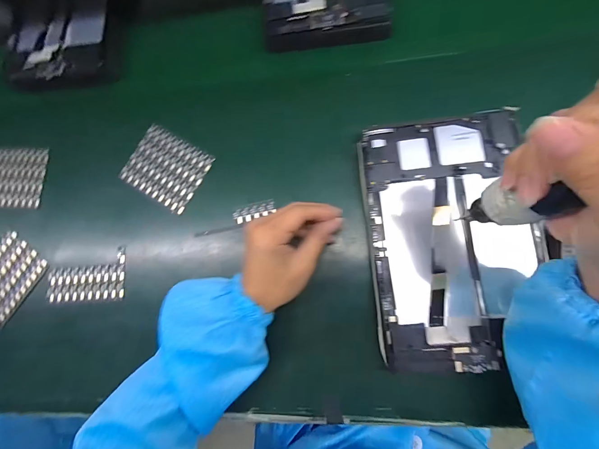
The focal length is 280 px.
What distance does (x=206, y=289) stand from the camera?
0.882 feet

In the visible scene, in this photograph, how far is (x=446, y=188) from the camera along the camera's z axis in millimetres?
284

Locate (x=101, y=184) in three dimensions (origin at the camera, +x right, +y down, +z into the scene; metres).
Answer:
(-0.248, -0.051, 0.353)

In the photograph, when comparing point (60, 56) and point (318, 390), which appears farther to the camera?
point (60, 56)

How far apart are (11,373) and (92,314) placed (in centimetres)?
12.4

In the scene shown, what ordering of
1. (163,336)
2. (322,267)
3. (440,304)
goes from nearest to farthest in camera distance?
(163,336) < (440,304) < (322,267)

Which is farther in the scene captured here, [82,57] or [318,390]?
[82,57]

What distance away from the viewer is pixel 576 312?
169 millimetres

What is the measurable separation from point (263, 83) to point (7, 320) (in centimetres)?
43.8

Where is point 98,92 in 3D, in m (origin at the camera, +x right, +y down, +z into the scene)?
(-0.264, -0.173, 0.369)

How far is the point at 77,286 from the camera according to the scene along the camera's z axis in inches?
13.28

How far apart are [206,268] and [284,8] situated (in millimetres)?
322

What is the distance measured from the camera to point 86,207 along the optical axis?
34.6 cm

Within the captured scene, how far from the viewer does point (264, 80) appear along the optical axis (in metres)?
0.379

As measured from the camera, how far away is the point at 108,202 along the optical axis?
34.5 cm

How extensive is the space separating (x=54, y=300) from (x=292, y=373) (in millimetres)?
298

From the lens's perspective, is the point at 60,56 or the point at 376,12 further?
the point at 60,56

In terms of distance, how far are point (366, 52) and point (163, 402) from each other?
0.427 meters

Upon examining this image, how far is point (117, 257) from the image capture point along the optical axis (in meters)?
0.334

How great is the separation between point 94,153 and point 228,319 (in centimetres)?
28.7

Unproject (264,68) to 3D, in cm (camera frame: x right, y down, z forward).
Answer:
(-4.8, -21.3, 38.4)

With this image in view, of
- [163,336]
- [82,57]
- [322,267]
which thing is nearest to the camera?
[163,336]

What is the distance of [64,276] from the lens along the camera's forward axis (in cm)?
34.2
